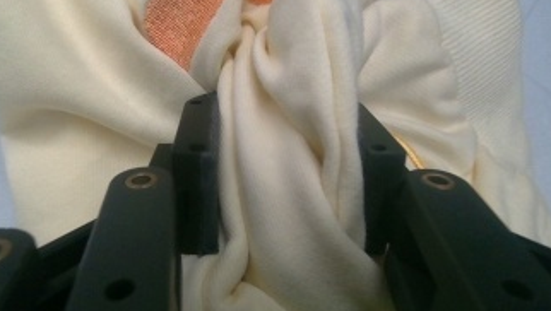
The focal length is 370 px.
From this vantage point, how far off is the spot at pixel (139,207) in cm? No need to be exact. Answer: The spot at pixel (139,207) sits about 7 cm away.
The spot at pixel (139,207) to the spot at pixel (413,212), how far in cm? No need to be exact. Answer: Roughly 5 cm.
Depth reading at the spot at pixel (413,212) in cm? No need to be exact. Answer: Looks like 8 cm.
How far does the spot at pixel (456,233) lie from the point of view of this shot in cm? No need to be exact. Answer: About 7 cm.
